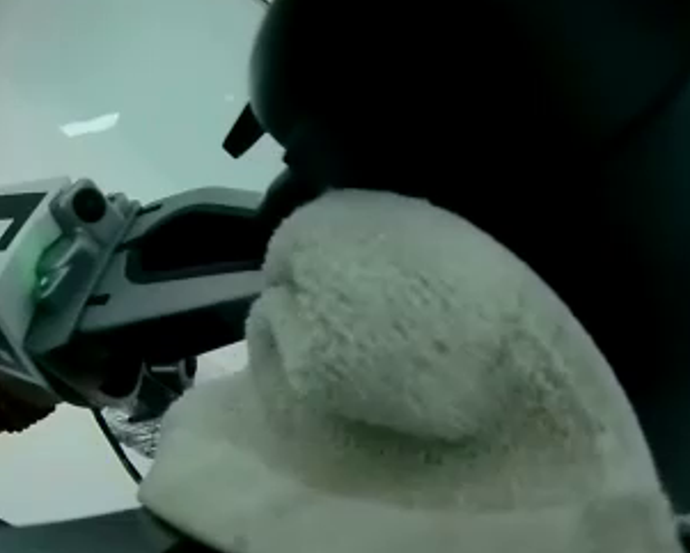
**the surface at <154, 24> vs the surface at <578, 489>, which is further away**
The surface at <154, 24>

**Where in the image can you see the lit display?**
I can't answer that: there isn't a lit display in the photo.

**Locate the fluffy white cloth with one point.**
<429, 400>

